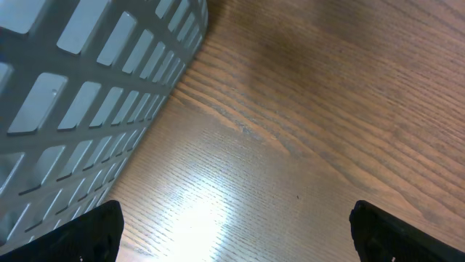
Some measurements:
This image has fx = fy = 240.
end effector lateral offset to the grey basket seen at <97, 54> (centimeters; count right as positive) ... -5.9
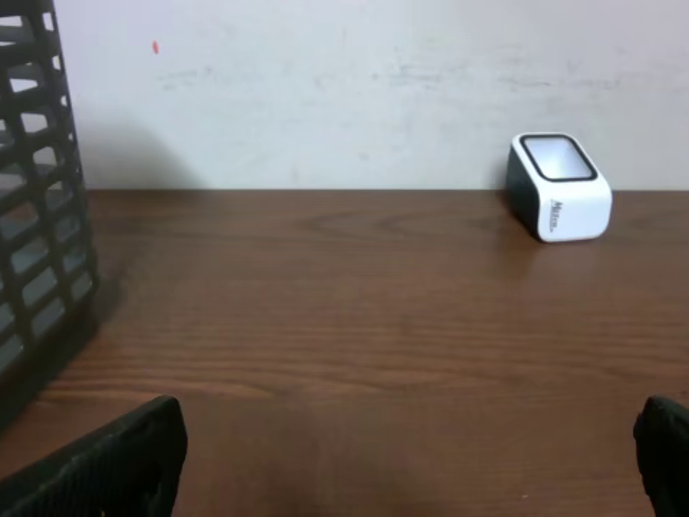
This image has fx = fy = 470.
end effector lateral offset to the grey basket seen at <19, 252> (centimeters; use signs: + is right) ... -22.1
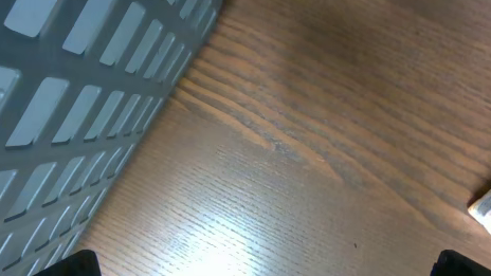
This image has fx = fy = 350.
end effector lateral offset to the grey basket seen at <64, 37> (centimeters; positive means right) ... -6.0
